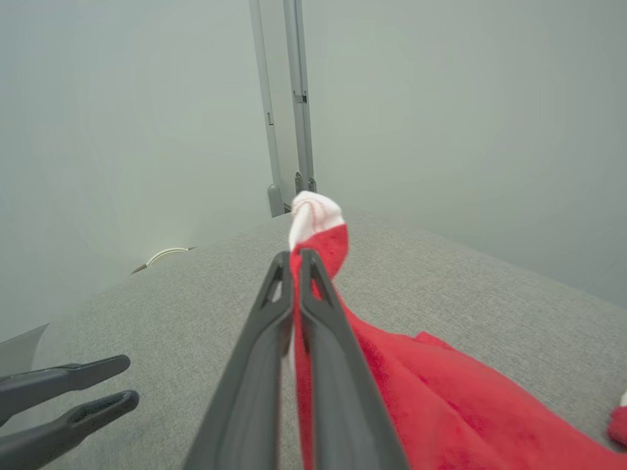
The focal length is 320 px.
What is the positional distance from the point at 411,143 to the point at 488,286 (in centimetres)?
46.1

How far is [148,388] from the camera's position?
0.845 ft

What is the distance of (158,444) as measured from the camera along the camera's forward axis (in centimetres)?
21.7

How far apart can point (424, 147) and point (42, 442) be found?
729 millimetres

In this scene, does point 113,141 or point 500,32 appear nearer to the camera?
point 500,32

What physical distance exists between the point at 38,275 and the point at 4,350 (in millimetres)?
173

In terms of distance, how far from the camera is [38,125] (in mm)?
573

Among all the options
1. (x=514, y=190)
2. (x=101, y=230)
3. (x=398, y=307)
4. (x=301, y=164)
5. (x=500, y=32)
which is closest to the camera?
(x=398, y=307)

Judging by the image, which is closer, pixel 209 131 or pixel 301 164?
pixel 209 131

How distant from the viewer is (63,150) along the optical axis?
61.5cm

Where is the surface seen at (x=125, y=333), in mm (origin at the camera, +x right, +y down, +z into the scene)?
(-195, 103, 316)

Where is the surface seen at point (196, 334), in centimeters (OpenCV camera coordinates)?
(-11.2, 9.6, 30.1)

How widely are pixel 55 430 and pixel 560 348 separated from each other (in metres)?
0.336

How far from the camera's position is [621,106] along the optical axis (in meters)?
0.450

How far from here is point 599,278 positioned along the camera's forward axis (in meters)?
0.544

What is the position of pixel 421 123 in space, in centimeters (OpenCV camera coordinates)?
(22.3, -23.3, 68.5)

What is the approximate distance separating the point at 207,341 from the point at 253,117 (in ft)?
2.286

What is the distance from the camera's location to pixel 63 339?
0.329 meters

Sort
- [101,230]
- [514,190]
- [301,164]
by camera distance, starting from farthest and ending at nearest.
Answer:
[301,164]
[101,230]
[514,190]

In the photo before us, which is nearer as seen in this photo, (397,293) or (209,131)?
(397,293)

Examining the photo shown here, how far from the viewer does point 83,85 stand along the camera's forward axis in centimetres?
59.5

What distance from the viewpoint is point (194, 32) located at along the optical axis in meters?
0.680

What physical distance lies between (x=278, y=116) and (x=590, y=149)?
681 mm
